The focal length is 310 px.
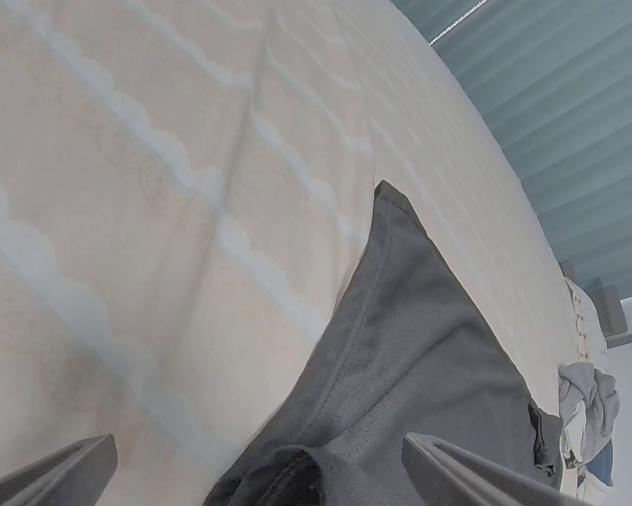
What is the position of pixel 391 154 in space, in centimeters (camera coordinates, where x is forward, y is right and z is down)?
(31.4, 7.7, -9.9)

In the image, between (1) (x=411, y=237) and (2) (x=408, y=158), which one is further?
(2) (x=408, y=158)

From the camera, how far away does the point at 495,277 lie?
0.42 meters

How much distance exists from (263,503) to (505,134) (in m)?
1.72

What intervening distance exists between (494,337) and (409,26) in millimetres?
1024

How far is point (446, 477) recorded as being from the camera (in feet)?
0.23

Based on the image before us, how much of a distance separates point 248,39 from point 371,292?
0.21m

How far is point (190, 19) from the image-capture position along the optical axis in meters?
0.20

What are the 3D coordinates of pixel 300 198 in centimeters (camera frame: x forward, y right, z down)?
(19.1, -0.9, -3.3)

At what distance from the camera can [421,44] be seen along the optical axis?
88.3 cm

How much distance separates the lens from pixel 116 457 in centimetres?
7.4

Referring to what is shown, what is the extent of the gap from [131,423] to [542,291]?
873 millimetres

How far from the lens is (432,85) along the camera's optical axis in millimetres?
651

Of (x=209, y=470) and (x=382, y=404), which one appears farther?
(x=382, y=404)

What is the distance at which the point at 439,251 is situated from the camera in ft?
1.00

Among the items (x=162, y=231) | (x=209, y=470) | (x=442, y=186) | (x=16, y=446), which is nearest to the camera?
(x=16, y=446)

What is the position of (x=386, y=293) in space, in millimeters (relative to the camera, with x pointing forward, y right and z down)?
(197, 45, 25)

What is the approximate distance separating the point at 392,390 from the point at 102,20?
0.919 feet

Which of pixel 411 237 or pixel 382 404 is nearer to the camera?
pixel 382 404

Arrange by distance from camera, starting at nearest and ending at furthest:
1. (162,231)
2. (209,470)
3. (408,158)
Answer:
(209,470)
(162,231)
(408,158)

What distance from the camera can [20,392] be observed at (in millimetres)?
64

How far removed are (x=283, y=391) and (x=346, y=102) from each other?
0.26 metres

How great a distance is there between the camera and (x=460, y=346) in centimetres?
25.9
